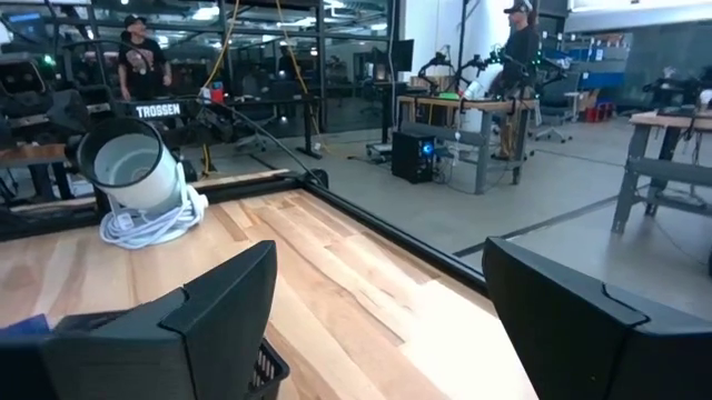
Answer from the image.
What distance lies between the black basket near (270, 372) and the tips of the gripper? Round it. Say it as you would aloud.
Answer:
twenty centimetres
